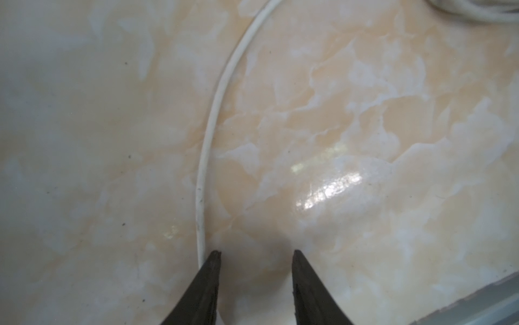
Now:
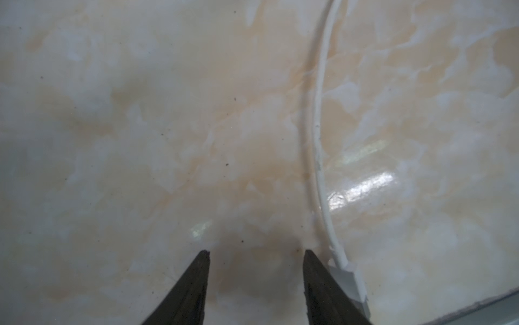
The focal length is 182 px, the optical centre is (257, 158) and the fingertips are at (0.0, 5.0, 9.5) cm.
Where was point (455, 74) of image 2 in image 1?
[349, 138]
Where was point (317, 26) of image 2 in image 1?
[215, 84]
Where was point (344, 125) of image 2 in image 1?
[245, 185]
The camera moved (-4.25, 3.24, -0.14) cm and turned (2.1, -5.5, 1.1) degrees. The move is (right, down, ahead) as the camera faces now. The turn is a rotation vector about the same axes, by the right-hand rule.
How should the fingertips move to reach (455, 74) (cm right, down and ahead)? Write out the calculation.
Match in image 1: (349, 138)
Lens distortion: small
Corrected for the turn = (349, 138) rotated by (-2.1, 5.5, -1.1) degrees = (371, 142)
Parallax in x = 371 − 455 = -84 px
Pixels from centre = 371 − 257 = 114 px
Depth = (focal length × move right − pixels from centre × move ahead) / parallax = (182 × (-4.25) − 114 × (-0.14)) / (-84) = (-773.5 − (-15.96)) / (-84) = -757.54 / (-84) = 9.0 cm
Right of the camera ≈ 9.9 cm
Down from the camera ≈ -3.9 cm
Offset = (right, down, depth) − fingertips = (9.9, -3.9, 9.0) − (0.0, 5.0, 9.5) = (9.9, -8.9, -0.5) cm
Is that point where the fingertips would close? no
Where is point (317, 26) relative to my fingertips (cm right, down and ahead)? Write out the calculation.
Match in image 1: (215, 84)
Lens distortion: small
Corrected for the turn = (215, 84) rotated by (-2.1, 5.5, -1.1) degrees = (232, 93)
Parallax in x = 232 − 317 = -85 px
Pixels from centre = 232 − 257 = -25 px
Depth = (focal length × move right − pixels from centre × move ahead) / parallax = (182 × (-4.25) − (-25) × (-0.14)) / (-85) = (-773.5 − 3.5) / (-85) = -777 / (-85) = 9.1 cm
Right of the camera ≈ 3.0 cm
Down from the camera ≈ -6.2 cm
Offset = (right, down, depth) − fingertips = (3.0, -6.2, 9.1) − (0.0, 5.0, 9.5) = (3.0, -11.2, -0.4) cm
Is that point where the fingertips would close? no
